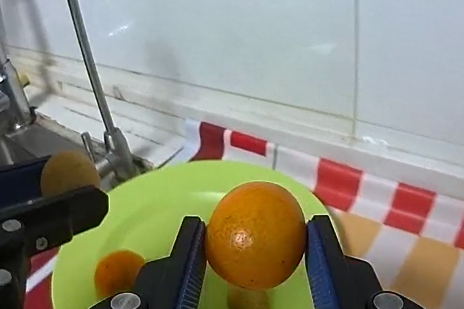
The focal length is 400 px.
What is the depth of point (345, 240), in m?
0.30
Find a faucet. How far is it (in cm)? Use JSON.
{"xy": [118, 155], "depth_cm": 39.7}
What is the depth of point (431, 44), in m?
0.27
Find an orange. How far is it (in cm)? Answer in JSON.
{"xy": [255, 230], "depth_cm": 11.0}
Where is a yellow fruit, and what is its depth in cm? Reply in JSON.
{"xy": [118, 269], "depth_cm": 24.9}
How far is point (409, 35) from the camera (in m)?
0.27
